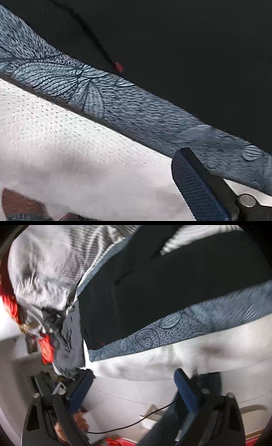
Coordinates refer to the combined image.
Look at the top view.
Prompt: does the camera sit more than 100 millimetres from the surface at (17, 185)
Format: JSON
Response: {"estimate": true}

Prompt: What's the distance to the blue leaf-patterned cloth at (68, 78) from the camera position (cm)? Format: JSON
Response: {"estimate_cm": 17.9}

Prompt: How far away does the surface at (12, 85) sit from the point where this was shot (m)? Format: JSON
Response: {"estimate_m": 0.182}

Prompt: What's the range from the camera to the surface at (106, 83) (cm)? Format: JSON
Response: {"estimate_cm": 19.2}

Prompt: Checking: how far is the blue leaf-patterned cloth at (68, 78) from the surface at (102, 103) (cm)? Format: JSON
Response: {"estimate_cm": 3.3}

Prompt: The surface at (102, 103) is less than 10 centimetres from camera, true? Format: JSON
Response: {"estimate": false}

